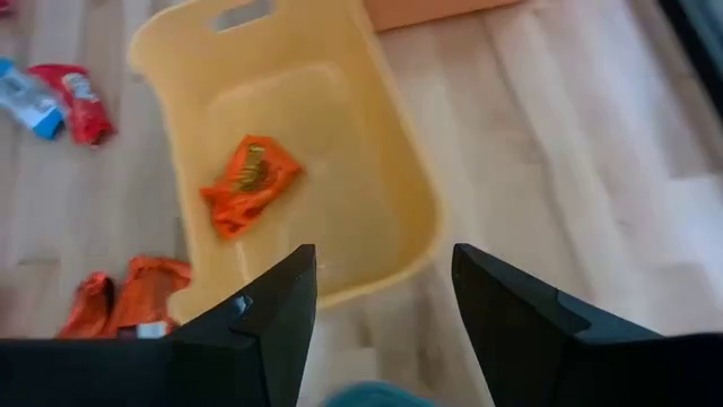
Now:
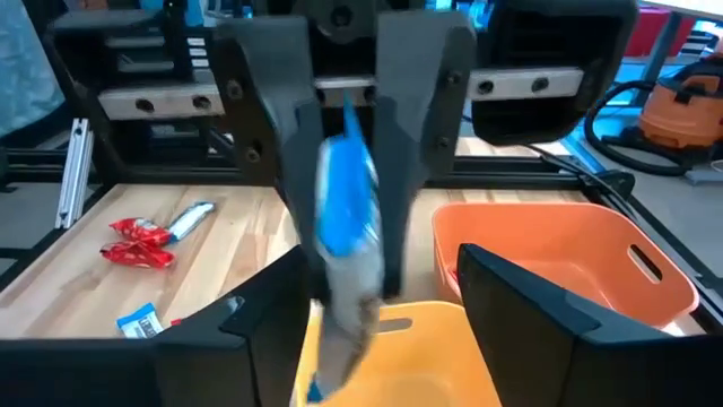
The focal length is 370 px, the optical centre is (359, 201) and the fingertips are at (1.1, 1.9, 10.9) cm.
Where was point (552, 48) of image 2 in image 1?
out of view
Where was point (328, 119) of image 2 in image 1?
out of view
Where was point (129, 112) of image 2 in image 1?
out of view
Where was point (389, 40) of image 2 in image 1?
out of view
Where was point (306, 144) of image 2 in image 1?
out of view
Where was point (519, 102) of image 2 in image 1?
out of view
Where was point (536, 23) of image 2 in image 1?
out of view
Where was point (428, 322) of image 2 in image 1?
[290, 1]
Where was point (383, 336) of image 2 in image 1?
[238, 30]
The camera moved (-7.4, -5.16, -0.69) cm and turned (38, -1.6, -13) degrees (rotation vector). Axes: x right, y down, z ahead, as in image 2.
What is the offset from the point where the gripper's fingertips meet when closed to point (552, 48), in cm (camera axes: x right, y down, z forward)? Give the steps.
Same point in image 1: out of view, so can't triangulate
Depth by eye ≈ 13.4 cm
Right of the camera = (x − centre x) × depth / focal length = (552 − 359) × 13.4 / 370 = 7.0 cm
Down from the camera = (y − centre y) × depth / focal length = (48 − 201) × 13.4 / 370 = -5.5 cm
From the fingertips = (right, down, depth) − fingertips = (7.0, -5.5, 13.4) − (1.1, 1.9, 10.9) = (5.9, -7.4, 2.5) cm
Between the fingers? no
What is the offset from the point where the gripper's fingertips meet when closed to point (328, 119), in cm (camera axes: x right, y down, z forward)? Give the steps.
Same point in image 1: out of view, so can't triangulate
Depth by eye ≈ 14.1 cm
Right of the camera = (x − centre x) × depth / focal length = (328 − 359) × 14.1 / 370 = -1.2 cm
Down from the camera = (y − centre y) × depth / focal length = (119 − 201) × 14.1 / 370 = -3.1 cm
From the fingertips = (right, down, depth) − fingertips = (-1.2, -3.1, 14.1) − (1.1, 1.9, 10.9) = (-2.3, -5.0, 3.2) cm
Between the fingers? no
